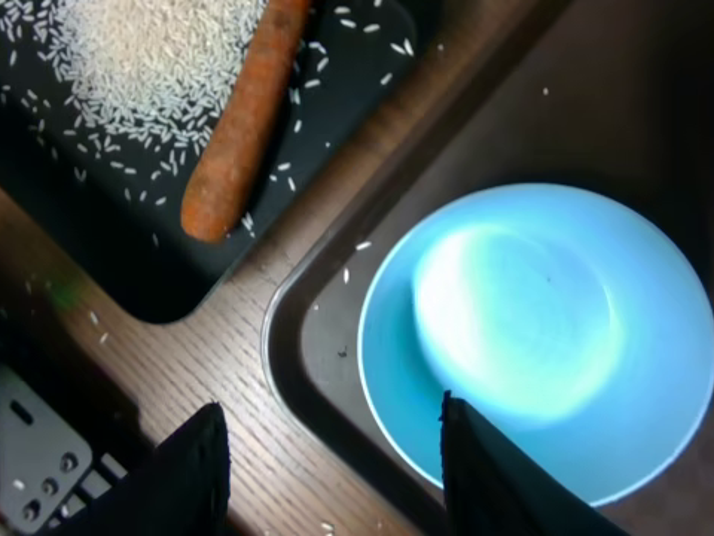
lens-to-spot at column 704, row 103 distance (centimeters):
20.1
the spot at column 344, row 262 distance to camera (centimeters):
22.7
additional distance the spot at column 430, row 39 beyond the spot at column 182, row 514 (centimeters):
14.2
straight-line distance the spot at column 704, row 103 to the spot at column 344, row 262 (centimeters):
16.1
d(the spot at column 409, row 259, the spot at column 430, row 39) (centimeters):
9.9
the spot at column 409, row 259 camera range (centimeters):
19.7
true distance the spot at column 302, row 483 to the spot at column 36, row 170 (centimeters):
21.4
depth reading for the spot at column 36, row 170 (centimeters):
24.1
